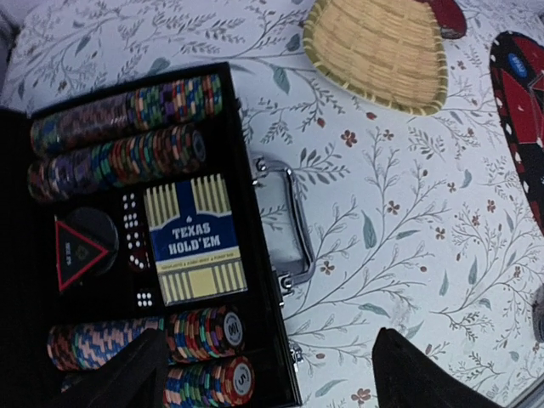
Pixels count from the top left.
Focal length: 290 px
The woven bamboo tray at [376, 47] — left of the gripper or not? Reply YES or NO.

NO.

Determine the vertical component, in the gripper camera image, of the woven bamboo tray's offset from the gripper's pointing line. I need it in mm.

123 up

